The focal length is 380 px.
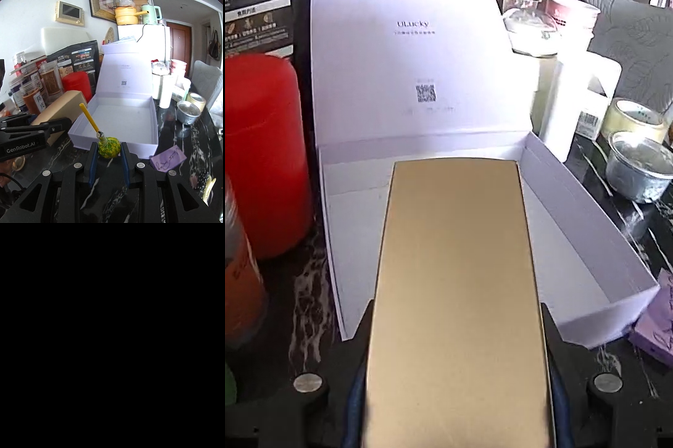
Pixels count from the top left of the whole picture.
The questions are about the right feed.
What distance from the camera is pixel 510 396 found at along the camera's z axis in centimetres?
8.0

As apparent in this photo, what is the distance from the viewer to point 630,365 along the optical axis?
0.26m

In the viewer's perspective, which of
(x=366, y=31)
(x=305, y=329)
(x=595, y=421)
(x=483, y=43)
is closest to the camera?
(x=595, y=421)

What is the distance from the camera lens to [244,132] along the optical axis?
0.22 m

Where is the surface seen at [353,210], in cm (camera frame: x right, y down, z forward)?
(-9.0, -1.3, 34.9)

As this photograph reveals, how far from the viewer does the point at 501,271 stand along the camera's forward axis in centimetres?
10.2

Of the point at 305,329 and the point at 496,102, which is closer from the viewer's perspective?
the point at 305,329

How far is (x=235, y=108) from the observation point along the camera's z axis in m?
0.21

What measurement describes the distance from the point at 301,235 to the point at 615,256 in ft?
0.86

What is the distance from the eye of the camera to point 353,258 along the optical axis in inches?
12.08

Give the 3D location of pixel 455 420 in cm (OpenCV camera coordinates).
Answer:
(0.1, 4.4, 7.7)

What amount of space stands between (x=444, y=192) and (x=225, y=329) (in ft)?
0.64

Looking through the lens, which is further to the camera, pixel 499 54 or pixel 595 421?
pixel 499 54

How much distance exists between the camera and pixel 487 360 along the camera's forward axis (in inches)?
3.39

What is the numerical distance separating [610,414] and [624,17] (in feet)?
3.01

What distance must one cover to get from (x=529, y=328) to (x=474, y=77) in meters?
0.34

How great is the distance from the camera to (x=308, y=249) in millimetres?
312
